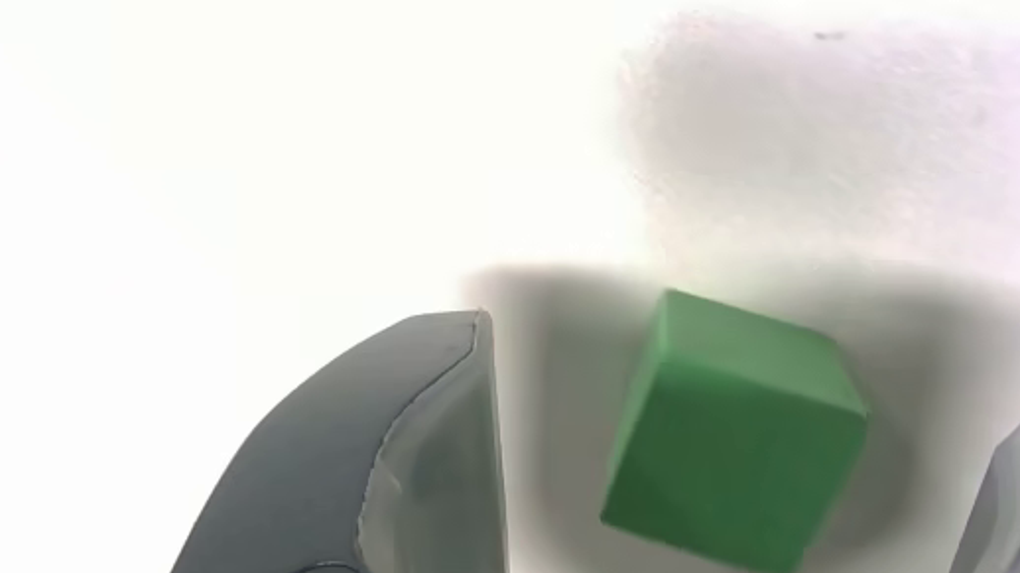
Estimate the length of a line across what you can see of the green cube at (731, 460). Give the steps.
True size ≈ 5.5 cm
Opposite edges: (700, 556), (779, 319)
Apparent size = √((779 − 700)² + (556 − 319)²) = 250 px
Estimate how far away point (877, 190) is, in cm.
15.6
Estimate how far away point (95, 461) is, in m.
0.236
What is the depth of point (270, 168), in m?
0.182
